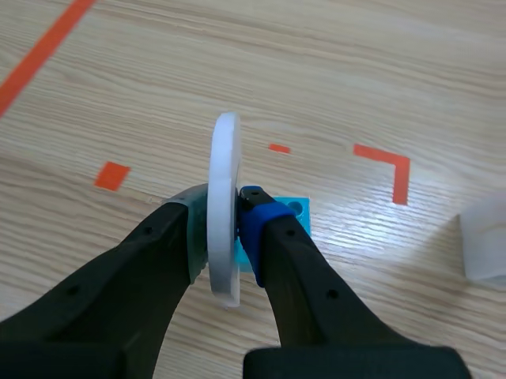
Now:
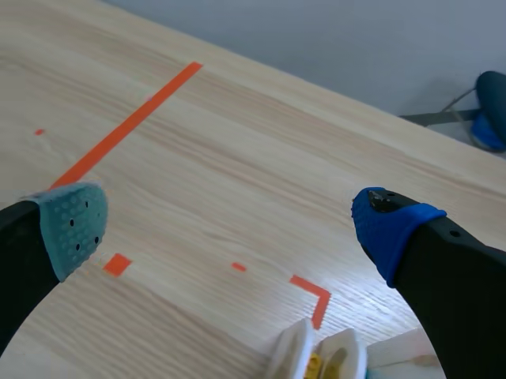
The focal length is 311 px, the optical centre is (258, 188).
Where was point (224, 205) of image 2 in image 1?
[238, 78]
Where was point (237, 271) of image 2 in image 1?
[277, 153]
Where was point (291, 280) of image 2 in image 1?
[354, 152]
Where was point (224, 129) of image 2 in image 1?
out of view
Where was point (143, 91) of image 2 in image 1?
out of view
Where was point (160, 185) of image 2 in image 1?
[145, 69]
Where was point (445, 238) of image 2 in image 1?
on the gripper
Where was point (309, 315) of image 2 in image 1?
[389, 189]
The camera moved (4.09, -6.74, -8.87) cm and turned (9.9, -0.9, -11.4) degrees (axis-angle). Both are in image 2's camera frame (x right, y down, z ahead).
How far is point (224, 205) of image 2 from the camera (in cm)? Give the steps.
In image 1: (238, 78)
Lens distortion: small
Corrected for the turn = (238, 78) rotated by (-9.9, 0.9, 11.4) degrees = (260, 134)
Parallax in y = 134 - 205 = -71 px
Pixels from centre = 134 - 188 = -54 px
Depth = (focal length · move down - pixels from centre · move ahead) / parallax = (311 · (-6.74) - (-54) · (-8.87)) / (-71) = (-2096.14 - 478.98) / (-71) = -2575.12 / (-71) = 36.3 cm
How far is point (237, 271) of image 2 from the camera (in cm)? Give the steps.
In image 1: (277, 153)
Lens distortion: small
Corrected for the turn = (277, 153) rotated by (-9.9, 0.9, 11.4) degrees = (283, 211)
Parallax in y = 211 - 271 = -60 px
Pixels from centre = 211 - 188 = 23 px
Depth = (focal length · move down - pixels from centre · move ahead) / parallax = (311 · (-6.74) - 23 · (-8.87)) / (-60) = (-2096.14 - (-204.01)) / (-60) = -1892.13 / (-60) = 31.5 cm
